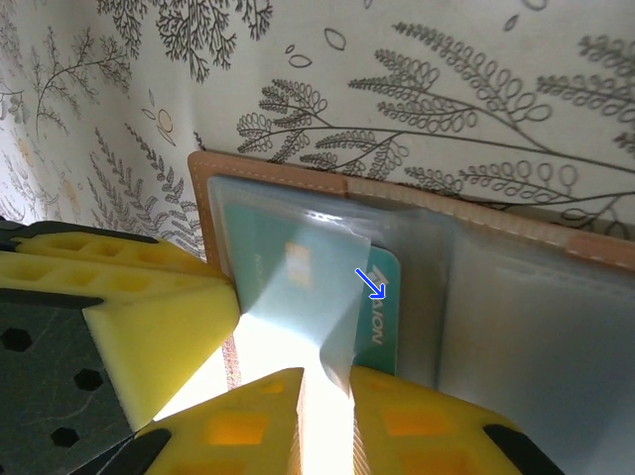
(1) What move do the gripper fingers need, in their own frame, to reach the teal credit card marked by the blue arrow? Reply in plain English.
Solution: To get to the teal credit card marked by the blue arrow: 1.1 centimeters right, 2.8 centimeters up and 0.4 centimeters back.
